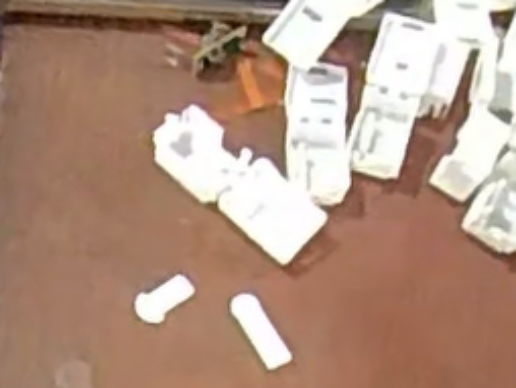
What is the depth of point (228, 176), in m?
0.368
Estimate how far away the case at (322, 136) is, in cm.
39.1
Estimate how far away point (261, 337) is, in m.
0.346
